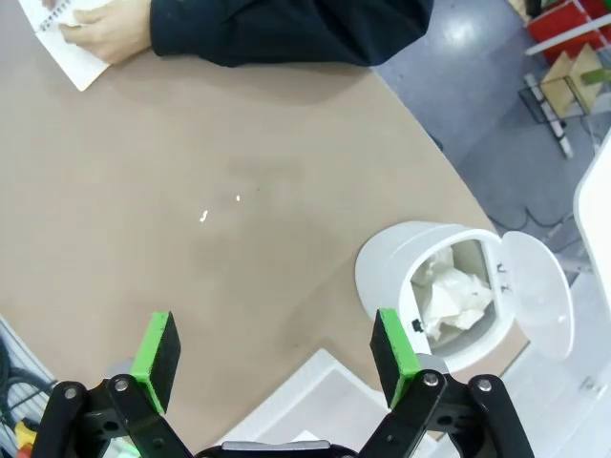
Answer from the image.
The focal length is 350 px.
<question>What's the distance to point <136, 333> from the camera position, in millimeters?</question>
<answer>381 mm</answer>
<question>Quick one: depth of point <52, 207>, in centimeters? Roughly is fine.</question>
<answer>35 cm</answer>
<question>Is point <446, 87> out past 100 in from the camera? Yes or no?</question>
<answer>No</answer>
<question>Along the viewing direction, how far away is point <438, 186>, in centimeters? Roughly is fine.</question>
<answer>42 cm</answer>
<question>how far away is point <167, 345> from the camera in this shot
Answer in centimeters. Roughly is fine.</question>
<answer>12 cm</answer>
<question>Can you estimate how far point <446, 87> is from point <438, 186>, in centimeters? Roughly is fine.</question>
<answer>118 cm</answer>
